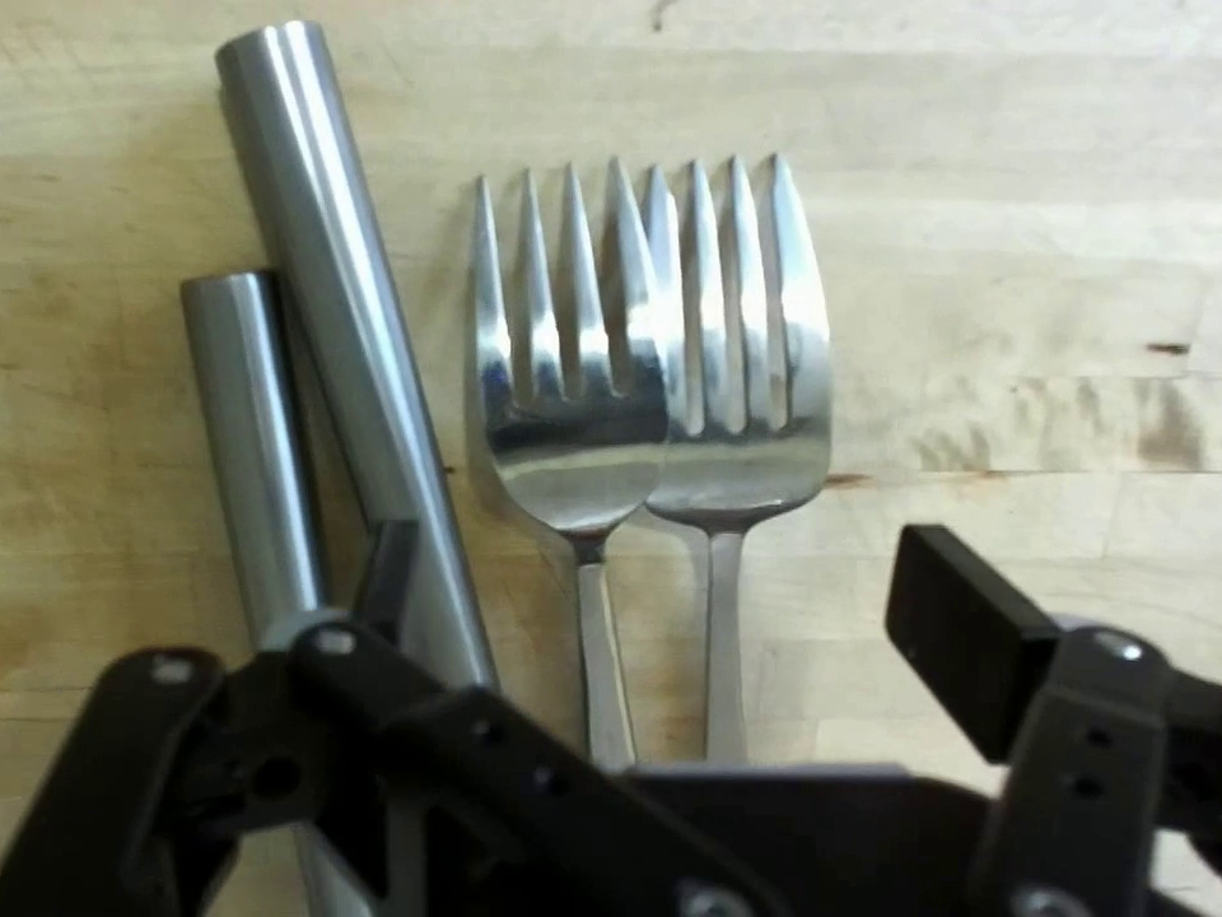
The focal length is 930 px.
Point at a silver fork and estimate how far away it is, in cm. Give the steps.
Pixel: (574, 434)
Edge pixels: (491, 463), (659, 465)
Apparent span = sqrt((659 - 491)**2 + (465 - 463)**2) = 168 px
Physical span ~ 3.7 cm
Distance from the camera = focal length * physical span / apparent span = 930 * 3.7 / 168 = 20.5 cm
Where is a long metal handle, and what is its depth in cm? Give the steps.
Pixel: (280, 91)
Edge pixels: (319, 373), (408, 347)
Apparent span = sqrt((408 - 319)**2 + (373 - 347)**2) = 93 px
Physical span ~ 1.9 cm
Distance from the camera = focal length * physical span / apparent span = 930 * 1.9 / 93 = 19.0 cm
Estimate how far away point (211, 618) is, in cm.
23.6
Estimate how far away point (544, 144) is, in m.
0.200
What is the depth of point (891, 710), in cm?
24.6
